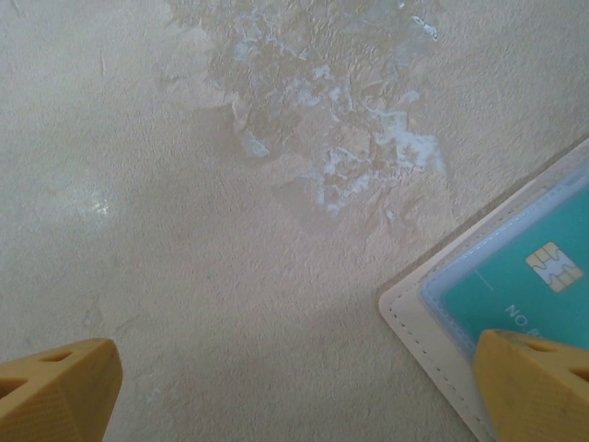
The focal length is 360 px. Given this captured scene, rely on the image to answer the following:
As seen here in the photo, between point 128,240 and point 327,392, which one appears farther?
point 128,240

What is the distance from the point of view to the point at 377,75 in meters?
0.121

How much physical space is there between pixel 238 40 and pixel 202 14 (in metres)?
0.022

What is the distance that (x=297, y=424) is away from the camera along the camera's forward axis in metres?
0.106

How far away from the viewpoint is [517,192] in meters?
0.105

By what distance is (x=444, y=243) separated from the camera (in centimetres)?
10.6

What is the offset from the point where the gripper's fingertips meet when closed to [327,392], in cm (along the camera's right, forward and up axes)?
(1.0, 1.2, -1.7)

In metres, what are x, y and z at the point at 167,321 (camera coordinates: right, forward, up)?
(-0.042, 0.121, -0.035)

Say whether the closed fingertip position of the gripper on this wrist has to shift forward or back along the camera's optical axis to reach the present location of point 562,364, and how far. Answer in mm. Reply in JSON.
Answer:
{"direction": "back", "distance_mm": 23}

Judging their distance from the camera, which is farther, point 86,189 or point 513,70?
point 86,189

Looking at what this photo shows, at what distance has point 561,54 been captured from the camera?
4.30 inches

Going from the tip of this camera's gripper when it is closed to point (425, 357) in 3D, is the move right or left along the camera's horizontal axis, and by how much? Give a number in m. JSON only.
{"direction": "right", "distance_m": 0.038}

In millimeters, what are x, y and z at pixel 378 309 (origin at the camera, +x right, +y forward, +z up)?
(26, 107, -27)

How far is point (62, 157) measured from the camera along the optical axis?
5.66 inches

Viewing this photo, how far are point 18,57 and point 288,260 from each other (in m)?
0.155

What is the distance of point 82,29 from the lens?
0.154m

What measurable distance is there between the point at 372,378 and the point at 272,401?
0.031 meters

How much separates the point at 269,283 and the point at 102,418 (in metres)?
0.056

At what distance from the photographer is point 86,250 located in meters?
0.133

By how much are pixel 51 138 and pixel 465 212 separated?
0.524 ft

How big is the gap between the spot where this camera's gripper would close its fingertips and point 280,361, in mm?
20

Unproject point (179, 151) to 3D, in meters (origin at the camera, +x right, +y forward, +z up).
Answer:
(-0.041, 0.132, 0.025)

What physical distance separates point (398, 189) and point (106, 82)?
12.4cm

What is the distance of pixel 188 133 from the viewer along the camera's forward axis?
0.133m
